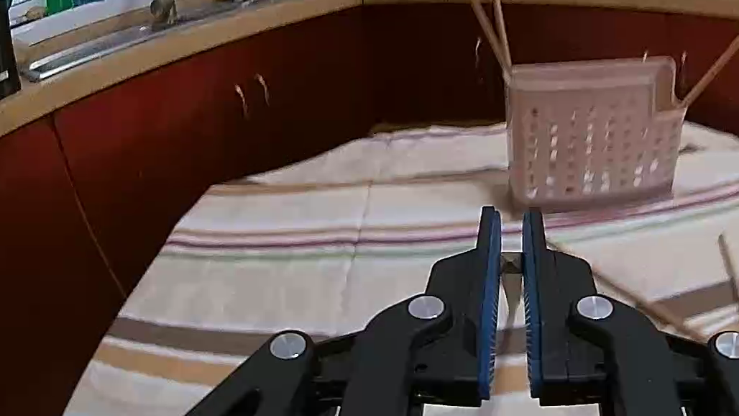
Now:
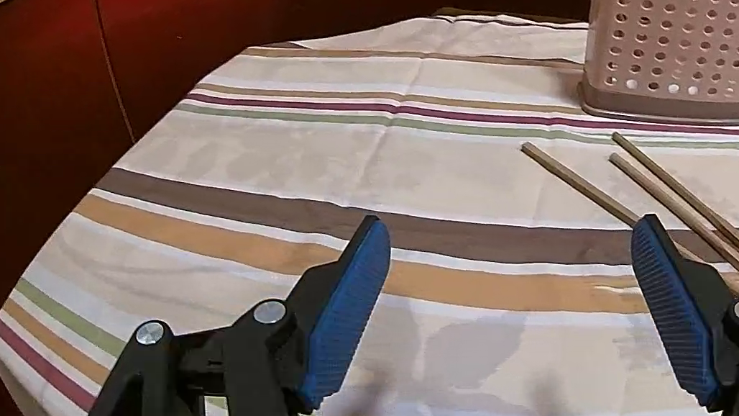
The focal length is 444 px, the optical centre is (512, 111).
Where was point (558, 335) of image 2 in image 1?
[518, 410]
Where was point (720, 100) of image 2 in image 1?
[630, 189]
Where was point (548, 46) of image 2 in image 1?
[477, 154]
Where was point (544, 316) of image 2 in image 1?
[505, 397]
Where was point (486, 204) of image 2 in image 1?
hidden
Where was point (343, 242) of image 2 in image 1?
hidden
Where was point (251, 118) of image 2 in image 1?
[232, 261]
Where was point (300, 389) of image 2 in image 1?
on the gripper
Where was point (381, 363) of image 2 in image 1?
out of view
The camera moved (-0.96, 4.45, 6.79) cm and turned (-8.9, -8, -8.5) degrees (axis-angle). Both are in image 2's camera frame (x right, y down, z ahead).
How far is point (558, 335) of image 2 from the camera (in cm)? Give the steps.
Same point in image 1: (518, 410)
Lens distortion: too large to triangulate
Estimated depth ≈ 20.0 cm
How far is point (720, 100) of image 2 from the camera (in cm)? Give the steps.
Same point in image 1: (630, 189)
Lens distortion: too large to triangulate
Estimated depth ≈ 37.3 cm
